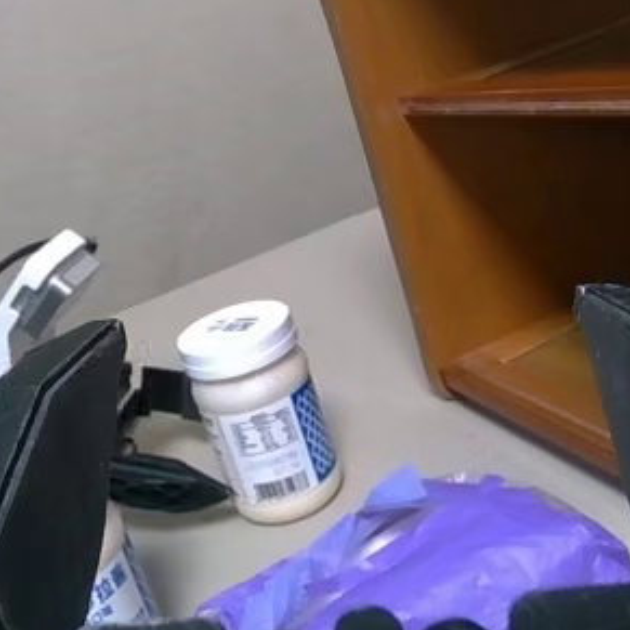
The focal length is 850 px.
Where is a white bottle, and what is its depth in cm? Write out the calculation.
Position in the image: (243, 358)
Edges: (226, 307), (297, 519)
Apparent size = √((297 - 226)² + (519 - 307)²) = 224 px
Real size ≈ 10.7 cm
Depth = focal length × real size / apparent size = 850 × 10.7 / 224 = 40.6 cm
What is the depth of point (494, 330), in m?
0.474
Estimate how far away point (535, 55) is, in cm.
45.0
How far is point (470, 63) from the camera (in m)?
0.443
